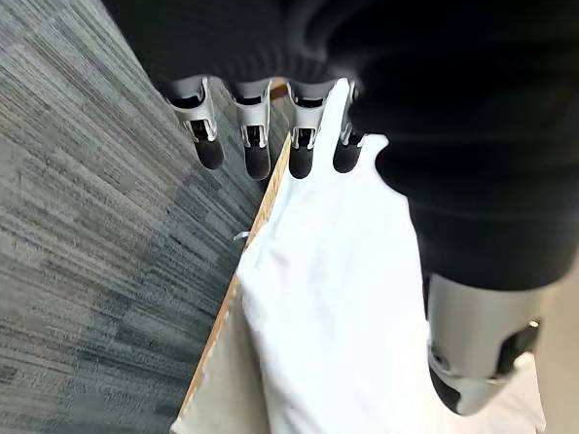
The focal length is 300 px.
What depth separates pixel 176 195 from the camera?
2.309 feet

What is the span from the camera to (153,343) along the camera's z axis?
2.085 ft

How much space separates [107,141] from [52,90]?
0.106 meters

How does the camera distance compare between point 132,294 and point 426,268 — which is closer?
point 426,268

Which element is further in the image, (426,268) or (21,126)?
(21,126)

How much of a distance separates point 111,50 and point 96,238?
362 millimetres

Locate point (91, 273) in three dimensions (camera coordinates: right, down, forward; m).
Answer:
(-0.355, 0.104, 0.555)

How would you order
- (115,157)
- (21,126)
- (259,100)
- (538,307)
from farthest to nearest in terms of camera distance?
(115,157) → (21,126) → (259,100) → (538,307)

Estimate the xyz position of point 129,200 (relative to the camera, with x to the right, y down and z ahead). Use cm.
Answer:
(-31.6, -3.0, 61.9)

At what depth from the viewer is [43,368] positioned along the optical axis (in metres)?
0.487

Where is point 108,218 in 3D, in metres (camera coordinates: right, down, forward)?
(-0.340, 0.004, 0.586)

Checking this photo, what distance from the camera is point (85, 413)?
524mm

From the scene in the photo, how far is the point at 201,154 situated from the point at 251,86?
0.166ft

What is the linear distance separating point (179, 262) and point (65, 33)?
46.2 cm

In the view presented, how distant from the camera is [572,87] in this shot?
0.140ft

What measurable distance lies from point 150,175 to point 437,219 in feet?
2.236

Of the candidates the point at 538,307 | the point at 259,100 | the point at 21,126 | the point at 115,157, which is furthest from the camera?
the point at 115,157

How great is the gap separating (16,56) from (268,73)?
24.95 inches

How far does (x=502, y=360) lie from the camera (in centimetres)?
7.1

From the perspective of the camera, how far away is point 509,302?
0.062m

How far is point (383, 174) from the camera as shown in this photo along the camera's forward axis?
0.218ft

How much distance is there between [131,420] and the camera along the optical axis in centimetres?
58.4
